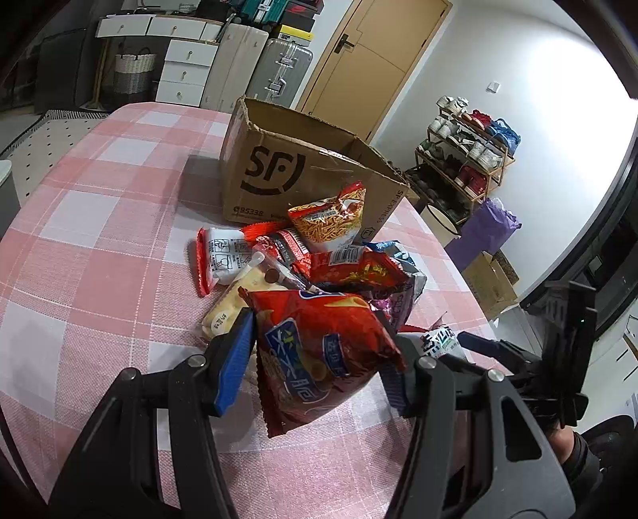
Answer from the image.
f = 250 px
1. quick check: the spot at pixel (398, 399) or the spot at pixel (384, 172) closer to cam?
spot at pixel (398, 399)
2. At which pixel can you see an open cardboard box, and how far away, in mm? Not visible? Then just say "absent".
(278, 175), 251 millimetres
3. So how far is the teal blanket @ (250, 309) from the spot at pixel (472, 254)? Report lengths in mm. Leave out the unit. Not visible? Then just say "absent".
absent
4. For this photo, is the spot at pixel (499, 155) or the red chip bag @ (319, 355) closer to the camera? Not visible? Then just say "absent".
red chip bag @ (319, 355)
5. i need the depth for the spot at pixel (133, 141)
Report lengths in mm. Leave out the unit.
320
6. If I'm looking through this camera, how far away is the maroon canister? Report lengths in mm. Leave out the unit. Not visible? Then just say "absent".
absent
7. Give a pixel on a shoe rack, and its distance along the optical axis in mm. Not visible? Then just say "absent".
(466, 159), 1857 millimetres
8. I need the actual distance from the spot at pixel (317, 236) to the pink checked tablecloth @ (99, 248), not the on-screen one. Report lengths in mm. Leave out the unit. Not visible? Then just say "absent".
228
